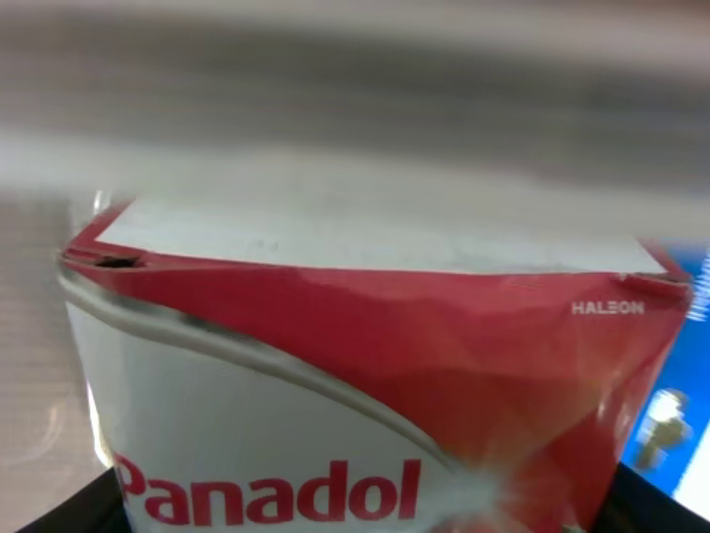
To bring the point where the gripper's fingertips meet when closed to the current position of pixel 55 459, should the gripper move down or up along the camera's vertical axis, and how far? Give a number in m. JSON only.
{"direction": "down", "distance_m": 0.023}

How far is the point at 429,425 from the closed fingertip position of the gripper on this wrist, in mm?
42

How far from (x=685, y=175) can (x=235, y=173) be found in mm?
106

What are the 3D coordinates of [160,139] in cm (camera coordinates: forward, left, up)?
(10.7, 4.4, 2.8)

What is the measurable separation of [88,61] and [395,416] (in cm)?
9.8

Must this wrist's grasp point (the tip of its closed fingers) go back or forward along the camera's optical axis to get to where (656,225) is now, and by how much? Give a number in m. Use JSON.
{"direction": "forward", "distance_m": 0.023}

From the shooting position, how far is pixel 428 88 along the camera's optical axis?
0.105 meters

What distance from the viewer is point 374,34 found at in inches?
3.98

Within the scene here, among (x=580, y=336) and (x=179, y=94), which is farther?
(x=179, y=94)

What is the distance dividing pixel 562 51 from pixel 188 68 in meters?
0.081

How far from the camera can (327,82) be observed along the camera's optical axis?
0.342 ft

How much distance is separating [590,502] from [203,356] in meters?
0.053

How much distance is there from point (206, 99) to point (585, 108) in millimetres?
84

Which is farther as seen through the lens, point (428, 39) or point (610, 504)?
point (428, 39)

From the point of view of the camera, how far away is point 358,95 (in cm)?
10.5

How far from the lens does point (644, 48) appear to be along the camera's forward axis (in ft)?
0.341

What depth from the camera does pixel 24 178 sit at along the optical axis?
0.359 ft

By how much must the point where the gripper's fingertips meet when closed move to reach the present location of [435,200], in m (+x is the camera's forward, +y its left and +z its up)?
(0.019, -0.020, 0.050)

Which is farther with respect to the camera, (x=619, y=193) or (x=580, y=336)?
(x=619, y=193)

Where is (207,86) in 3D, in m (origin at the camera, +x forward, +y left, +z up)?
(0.104, 0.032, 0.039)

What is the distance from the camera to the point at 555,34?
102 millimetres

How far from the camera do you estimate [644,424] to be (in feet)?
0.344

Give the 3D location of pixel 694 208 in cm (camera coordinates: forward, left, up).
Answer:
(11.6, -8.3, 1.4)

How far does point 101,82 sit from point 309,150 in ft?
0.154

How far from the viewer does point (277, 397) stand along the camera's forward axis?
0.180 feet
